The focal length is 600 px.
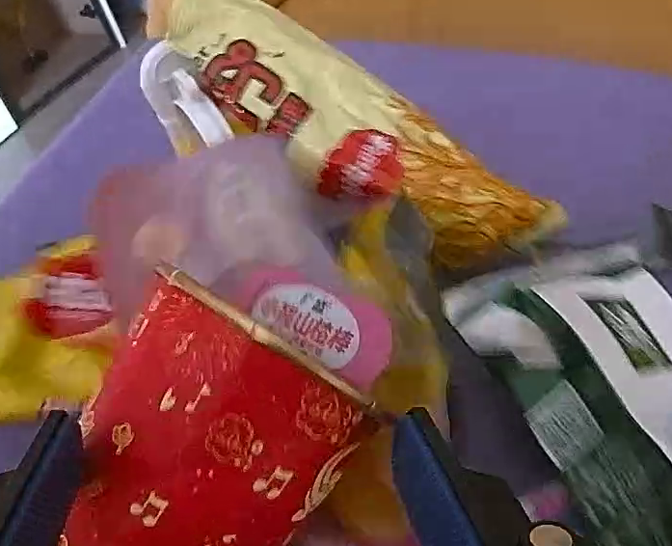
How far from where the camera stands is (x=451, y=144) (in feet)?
0.630

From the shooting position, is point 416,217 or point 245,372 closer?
point 245,372

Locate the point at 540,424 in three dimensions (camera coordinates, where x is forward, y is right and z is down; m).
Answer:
(0.143, 0.053, 0.038)

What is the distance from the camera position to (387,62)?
0.995 ft

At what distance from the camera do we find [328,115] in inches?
7.34

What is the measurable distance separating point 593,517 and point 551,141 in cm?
16.9

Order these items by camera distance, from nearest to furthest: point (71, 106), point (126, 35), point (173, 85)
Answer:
1. point (173, 85)
2. point (71, 106)
3. point (126, 35)

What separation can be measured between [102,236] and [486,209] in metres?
0.120

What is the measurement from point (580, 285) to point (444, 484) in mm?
82

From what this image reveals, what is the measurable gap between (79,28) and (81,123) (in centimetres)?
166.5

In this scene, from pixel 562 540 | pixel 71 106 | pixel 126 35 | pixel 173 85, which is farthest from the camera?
pixel 126 35

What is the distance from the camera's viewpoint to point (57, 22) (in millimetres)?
1636

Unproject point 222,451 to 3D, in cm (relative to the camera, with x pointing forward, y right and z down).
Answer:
(10.9, -2.1, 3.4)

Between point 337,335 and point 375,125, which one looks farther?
point 375,125

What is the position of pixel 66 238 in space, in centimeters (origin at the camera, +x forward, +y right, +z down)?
(25.8, -12.5, -1.6)

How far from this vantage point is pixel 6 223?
27.6 centimetres

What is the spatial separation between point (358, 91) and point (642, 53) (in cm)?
30.1

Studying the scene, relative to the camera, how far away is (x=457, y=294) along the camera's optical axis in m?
0.153

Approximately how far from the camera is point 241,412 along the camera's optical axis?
109mm

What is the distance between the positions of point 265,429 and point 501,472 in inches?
2.90

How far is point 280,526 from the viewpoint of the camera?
115 millimetres

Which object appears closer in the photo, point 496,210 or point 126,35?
point 496,210

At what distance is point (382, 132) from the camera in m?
0.187
